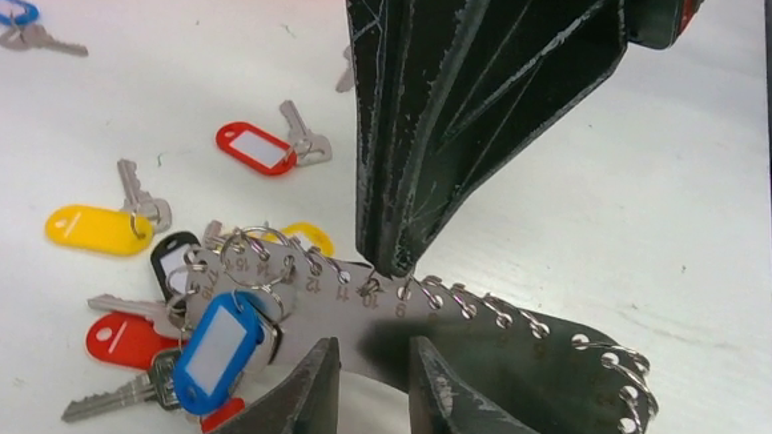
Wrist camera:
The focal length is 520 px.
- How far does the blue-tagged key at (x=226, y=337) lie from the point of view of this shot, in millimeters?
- roughly 169 mm
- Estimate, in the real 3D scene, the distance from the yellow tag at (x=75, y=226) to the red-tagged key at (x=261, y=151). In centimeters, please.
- roughly 9.4 cm
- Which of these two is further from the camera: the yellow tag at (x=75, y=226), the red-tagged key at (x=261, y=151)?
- the red-tagged key
